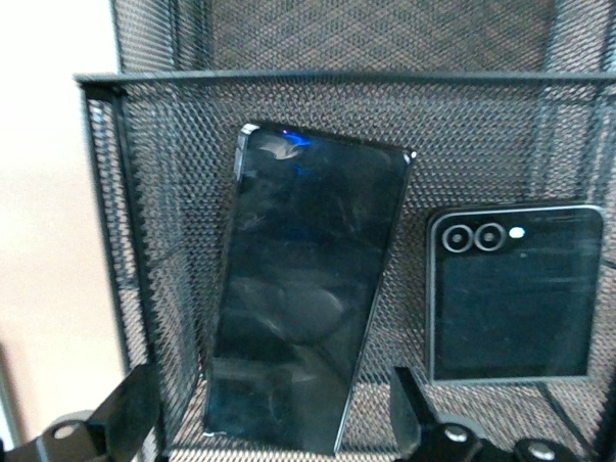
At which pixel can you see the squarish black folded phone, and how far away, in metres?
(514, 293), 0.172 metres

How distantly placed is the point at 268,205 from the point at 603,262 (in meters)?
0.15

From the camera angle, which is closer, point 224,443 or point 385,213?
point 385,213

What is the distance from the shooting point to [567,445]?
22.5cm

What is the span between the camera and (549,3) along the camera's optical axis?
0.873 ft

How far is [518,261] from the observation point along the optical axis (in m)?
0.17

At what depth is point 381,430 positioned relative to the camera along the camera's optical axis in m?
0.23

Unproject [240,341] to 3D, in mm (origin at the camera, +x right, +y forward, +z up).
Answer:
(-32, 187, -53)

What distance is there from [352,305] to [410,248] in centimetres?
4.0

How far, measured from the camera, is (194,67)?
263 millimetres

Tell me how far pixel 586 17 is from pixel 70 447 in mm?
335

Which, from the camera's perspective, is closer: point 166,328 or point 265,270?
point 265,270

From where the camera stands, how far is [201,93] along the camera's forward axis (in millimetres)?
170

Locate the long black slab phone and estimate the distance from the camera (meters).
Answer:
[301, 313], 0.181 meters

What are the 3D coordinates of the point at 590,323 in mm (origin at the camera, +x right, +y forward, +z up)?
(125, 174, -41)

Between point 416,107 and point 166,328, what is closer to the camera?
point 416,107

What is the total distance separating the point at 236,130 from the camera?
0.599 ft

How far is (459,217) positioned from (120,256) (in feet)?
0.49

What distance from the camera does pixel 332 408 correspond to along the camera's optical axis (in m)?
0.20
